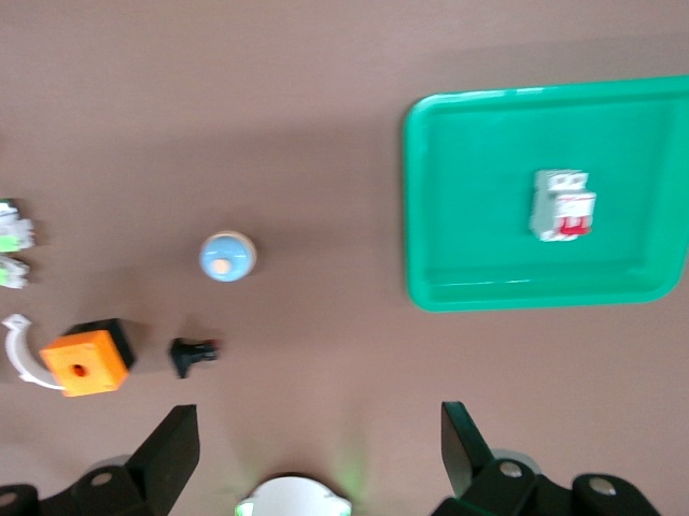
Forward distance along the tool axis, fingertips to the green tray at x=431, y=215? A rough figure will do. Something like 36cm.
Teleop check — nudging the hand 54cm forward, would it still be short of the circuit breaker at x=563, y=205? nope
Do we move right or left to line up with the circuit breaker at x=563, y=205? I'd say right.
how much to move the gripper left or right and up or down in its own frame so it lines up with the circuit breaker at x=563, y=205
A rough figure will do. Shift 24cm to the right and 8cm up.
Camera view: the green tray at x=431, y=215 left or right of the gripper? Right for the green tray at x=431, y=215.
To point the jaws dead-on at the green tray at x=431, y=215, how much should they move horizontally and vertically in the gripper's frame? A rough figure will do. Shift 12cm to the right and 7cm up.
